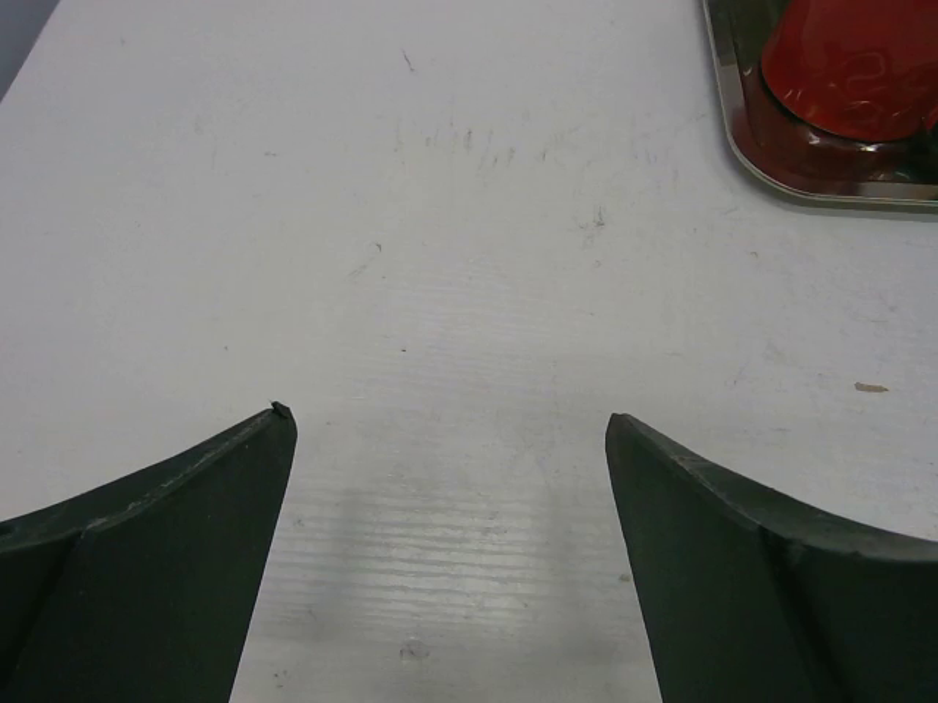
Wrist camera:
**Question:** What direction should the gripper shift laterally to get farther from the red mug @ 852,65?
[a] right [b] left
**Answer:** [b] left

**Question:** From the camera's view, is the gripper positioned to the right of the metal tray @ 822,167?
[a] No [b] Yes
**Answer:** [a] No

